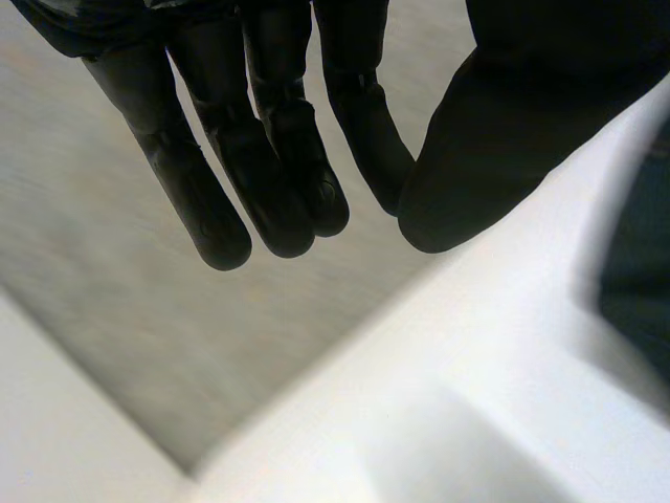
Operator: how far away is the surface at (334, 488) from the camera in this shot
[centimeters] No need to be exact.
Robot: about 40cm
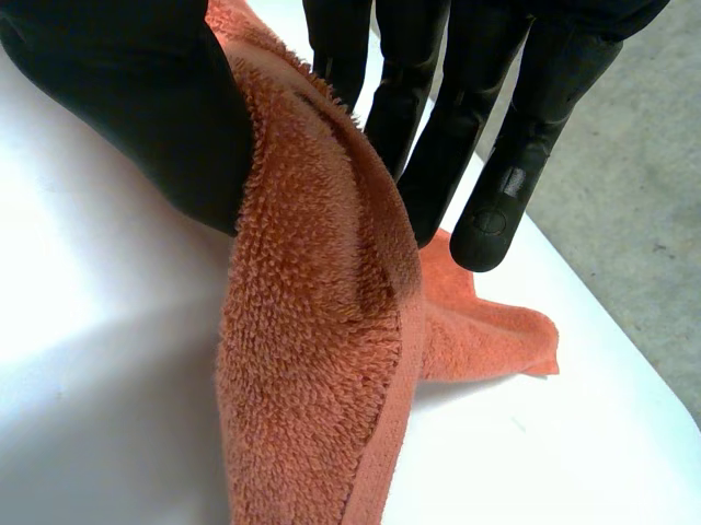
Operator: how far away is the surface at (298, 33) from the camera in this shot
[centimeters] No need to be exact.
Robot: about 52cm
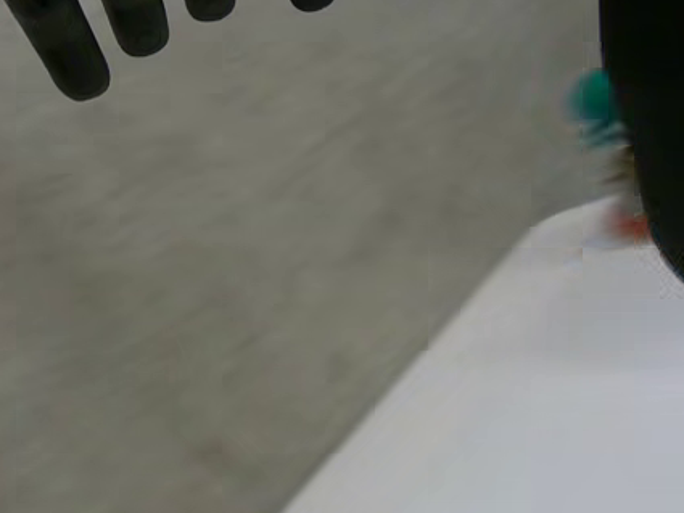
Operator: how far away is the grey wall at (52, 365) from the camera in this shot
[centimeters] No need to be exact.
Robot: about 60cm
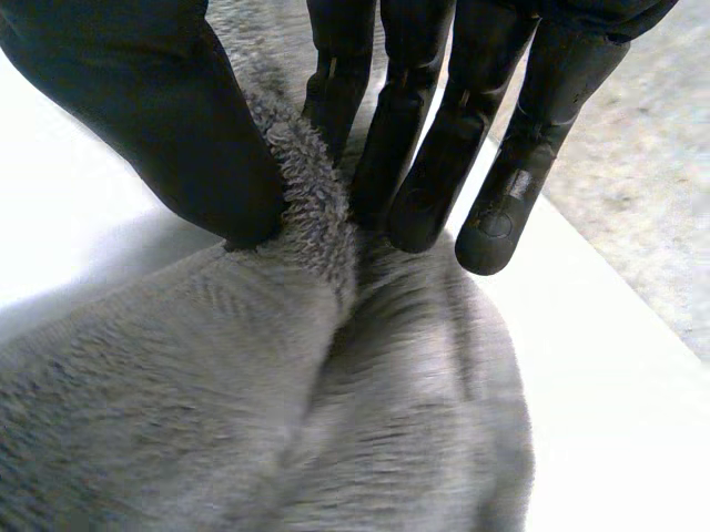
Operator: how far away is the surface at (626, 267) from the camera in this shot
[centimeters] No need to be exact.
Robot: about 62cm
